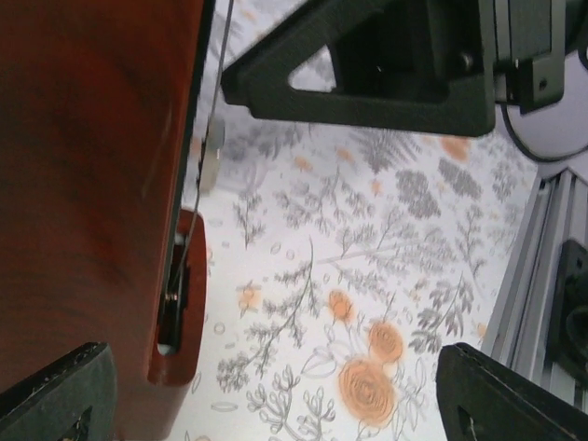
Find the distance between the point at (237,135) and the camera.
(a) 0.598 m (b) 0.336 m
(b) 0.336 m
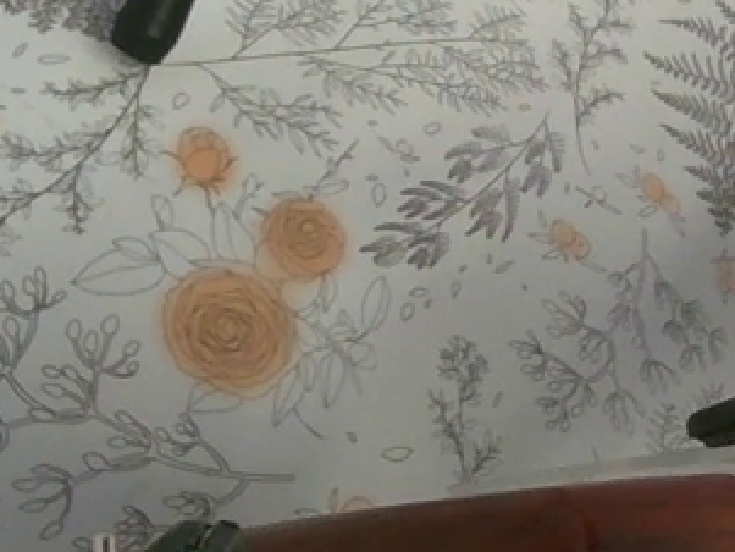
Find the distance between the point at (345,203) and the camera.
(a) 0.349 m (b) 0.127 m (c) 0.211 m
(a) 0.349 m
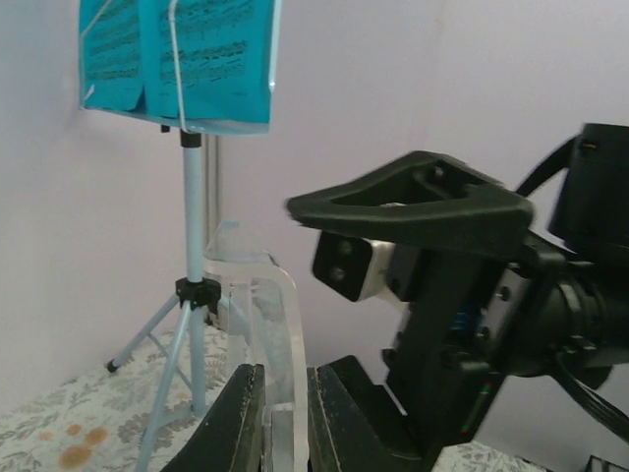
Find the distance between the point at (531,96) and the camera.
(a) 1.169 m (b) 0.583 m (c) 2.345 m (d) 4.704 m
(b) 0.583 m
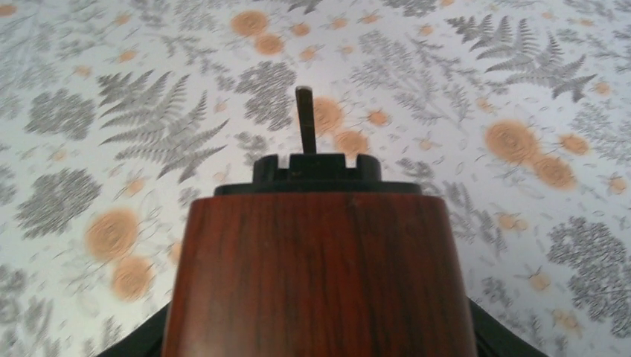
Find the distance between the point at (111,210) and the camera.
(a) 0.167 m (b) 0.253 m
(b) 0.253 m
